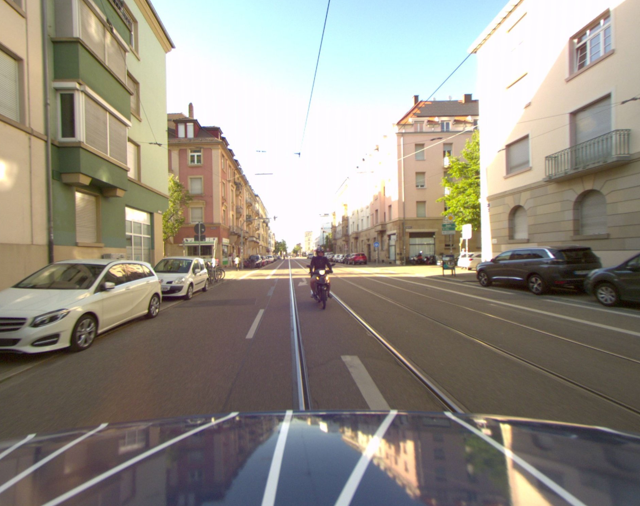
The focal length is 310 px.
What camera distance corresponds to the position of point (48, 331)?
4440mm

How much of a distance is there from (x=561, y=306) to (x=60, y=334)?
39.7 ft

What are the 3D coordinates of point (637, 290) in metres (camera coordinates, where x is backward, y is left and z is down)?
(-8.32, -7.64, 0.91)

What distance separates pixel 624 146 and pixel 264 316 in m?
14.3

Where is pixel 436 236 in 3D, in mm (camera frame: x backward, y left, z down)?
(-36121, -12836, -1814)

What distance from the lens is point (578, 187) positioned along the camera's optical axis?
14.3 m

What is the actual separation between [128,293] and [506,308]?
9.62 meters

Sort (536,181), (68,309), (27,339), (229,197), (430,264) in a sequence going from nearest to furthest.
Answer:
1. (27,339)
2. (68,309)
3. (536,181)
4. (430,264)
5. (229,197)

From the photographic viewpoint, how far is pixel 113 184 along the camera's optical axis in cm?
1142

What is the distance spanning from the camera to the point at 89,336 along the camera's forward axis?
5.11 metres

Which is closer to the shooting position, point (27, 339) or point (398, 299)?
point (27, 339)

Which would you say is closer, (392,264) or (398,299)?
(398,299)

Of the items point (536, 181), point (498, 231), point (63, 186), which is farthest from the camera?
point (498, 231)

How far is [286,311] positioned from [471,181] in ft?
85.9

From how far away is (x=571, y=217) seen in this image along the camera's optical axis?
1466cm

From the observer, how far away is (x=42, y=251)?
8686 millimetres

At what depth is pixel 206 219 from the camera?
110 feet

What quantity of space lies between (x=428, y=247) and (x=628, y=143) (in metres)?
24.2

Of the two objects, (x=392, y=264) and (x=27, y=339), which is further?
(x=392, y=264)

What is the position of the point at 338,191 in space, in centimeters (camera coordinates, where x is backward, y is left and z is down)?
(-7976, -434, -1564)

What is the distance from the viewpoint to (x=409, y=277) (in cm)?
1876

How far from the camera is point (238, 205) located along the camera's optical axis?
4483 cm

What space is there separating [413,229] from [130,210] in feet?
95.6
